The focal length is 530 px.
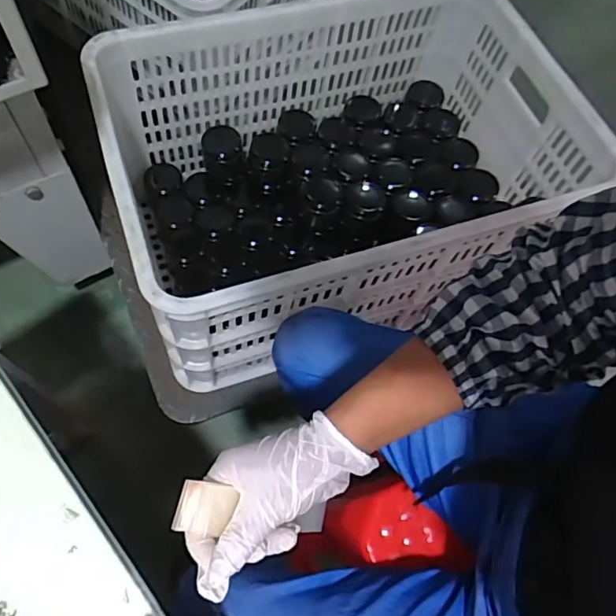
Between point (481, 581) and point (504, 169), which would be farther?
point (504, 169)

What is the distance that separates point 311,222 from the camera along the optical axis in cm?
90.1

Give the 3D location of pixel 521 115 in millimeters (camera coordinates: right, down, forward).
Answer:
(323, -293, 819)

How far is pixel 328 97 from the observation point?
3.030 feet

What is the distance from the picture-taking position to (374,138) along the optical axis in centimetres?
92.9

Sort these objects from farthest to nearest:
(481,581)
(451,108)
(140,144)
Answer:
(451,108) > (140,144) > (481,581)

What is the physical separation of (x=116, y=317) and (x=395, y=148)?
656 millimetres

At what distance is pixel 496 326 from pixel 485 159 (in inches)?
24.98

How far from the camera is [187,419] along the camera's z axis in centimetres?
81.5

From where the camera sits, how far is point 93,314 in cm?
110.7

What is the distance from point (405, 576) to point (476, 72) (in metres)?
0.778

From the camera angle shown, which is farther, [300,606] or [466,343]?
[300,606]

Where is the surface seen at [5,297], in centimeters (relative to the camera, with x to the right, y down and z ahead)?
(-62.6, -2.1, 104.6)

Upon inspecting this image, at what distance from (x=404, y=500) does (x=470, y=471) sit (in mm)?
129

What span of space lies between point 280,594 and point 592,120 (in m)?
0.677

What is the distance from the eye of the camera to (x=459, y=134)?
96.3 centimetres

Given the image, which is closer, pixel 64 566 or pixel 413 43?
pixel 64 566

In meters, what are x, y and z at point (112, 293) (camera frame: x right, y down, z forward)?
(-0.427, -0.033, 1.119)

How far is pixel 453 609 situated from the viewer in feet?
1.456

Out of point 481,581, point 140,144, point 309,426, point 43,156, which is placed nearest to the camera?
point 309,426

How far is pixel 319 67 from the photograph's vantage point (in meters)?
0.860

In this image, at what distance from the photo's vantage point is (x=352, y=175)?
2.976 feet

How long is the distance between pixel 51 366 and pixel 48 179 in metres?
0.468
